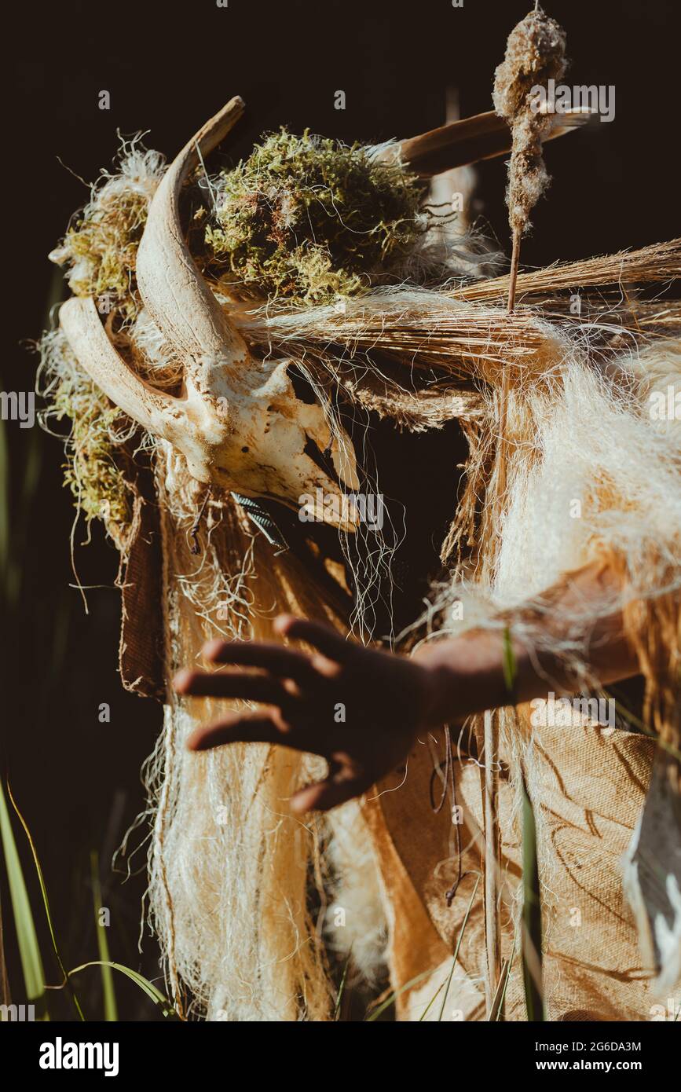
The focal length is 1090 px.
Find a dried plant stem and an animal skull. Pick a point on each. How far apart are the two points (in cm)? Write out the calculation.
Dried plant stem: at (489, 714), depth ~ 75.3 cm
Animal skull: at (216, 364), depth ~ 72.3 cm
Difference in the image plane ~ 29.9 cm
Depth difference = 75.3 - 72.3 = 3.0 cm
Straight-line distance = sqrt(difference in the image plane**2 + depth difference**2) = sqrt(29.9**2 + 3.0**2) = 30.1 cm
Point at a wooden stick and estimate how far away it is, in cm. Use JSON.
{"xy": [470, 141], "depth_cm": 81.7}
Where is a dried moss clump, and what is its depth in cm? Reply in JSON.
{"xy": [313, 218], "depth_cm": 74.5}
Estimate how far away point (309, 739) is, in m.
0.548
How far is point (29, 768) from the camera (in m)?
1.088
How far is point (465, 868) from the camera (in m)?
0.881
